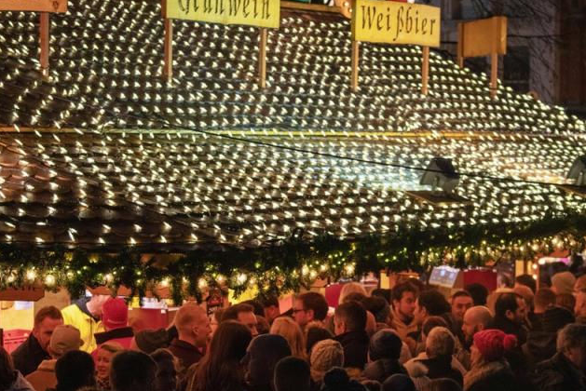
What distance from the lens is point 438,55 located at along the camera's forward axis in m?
18.8

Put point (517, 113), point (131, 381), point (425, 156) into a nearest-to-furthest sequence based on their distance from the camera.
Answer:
point (131, 381) < point (425, 156) < point (517, 113)

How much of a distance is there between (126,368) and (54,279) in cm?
234

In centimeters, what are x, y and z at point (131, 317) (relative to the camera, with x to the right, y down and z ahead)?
(-153, 117, 1458)

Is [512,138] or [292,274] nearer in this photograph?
[292,274]

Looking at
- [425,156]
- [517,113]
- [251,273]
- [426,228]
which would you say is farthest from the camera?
[517,113]

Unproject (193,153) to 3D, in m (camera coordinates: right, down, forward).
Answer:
(-0.86, -0.37, 13.24)

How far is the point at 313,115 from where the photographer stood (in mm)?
15185

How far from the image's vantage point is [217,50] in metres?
15.6

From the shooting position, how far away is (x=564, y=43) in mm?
32980

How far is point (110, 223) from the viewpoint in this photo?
36.2 feet

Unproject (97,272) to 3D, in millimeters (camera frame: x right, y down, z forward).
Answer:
(-1345, 528, 10533)

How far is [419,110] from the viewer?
54.9ft

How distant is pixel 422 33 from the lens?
52.3 feet

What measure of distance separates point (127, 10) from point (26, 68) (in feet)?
7.32

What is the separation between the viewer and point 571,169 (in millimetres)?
16689

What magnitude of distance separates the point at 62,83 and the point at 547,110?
7694 millimetres

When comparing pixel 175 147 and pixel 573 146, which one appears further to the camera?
pixel 573 146

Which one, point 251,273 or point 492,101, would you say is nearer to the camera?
point 251,273

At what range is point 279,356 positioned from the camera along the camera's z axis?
8.98 m

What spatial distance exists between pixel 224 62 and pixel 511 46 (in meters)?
21.8

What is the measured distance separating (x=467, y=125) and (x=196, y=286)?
6.91 metres

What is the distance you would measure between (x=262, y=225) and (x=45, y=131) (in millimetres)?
2059
